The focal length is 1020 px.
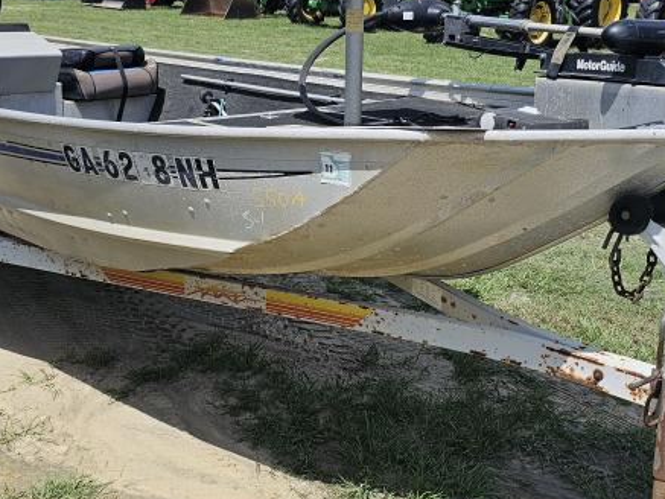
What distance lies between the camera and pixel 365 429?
3598mm

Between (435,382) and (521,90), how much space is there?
3.90 feet

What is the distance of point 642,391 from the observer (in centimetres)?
263

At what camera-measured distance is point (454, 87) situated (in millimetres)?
4024

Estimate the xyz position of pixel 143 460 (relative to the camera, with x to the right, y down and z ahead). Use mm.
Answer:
(-628, 704, 3414)

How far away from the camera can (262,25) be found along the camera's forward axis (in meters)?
17.9

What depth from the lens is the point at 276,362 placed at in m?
4.15

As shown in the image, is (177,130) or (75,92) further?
(75,92)

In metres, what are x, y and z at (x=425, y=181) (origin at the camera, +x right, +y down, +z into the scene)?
(0.24, -0.17, 2.62)

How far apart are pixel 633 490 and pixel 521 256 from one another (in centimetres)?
85

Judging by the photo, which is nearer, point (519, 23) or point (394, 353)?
point (519, 23)

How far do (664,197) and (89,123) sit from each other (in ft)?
5.59

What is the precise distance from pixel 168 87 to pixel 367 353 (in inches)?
68.2

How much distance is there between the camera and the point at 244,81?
489 cm

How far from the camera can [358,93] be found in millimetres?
2996

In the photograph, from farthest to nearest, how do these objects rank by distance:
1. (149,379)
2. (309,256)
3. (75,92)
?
(75,92)
(149,379)
(309,256)

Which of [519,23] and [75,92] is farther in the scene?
[75,92]

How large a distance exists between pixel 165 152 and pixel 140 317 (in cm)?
172

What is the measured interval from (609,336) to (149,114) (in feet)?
7.86

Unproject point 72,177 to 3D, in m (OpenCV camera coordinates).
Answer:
(-0.85, -0.24, 3.36)

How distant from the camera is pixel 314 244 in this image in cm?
295

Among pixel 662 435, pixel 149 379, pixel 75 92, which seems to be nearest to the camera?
pixel 662 435

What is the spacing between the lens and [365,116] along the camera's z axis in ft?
11.5
